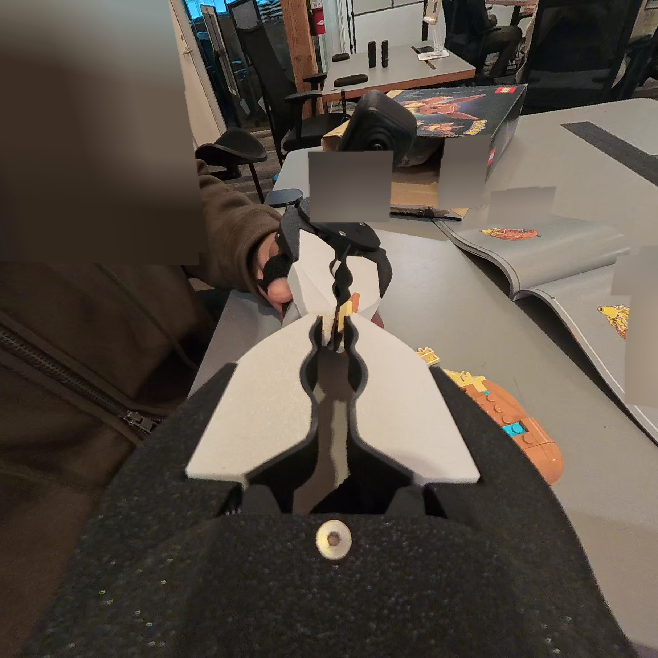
Is point x=306, y=310 nearer to the point the photo was taken from than point x=464, y=99? Answer: Yes
Which has the larger depth value, point x=589, y=302 or point x=329, y=52? Answer: point x=329, y=52
How far is point x=464, y=99 away from point x=396, y=11? Answer in centimetres. Number only. Answer: 682.5
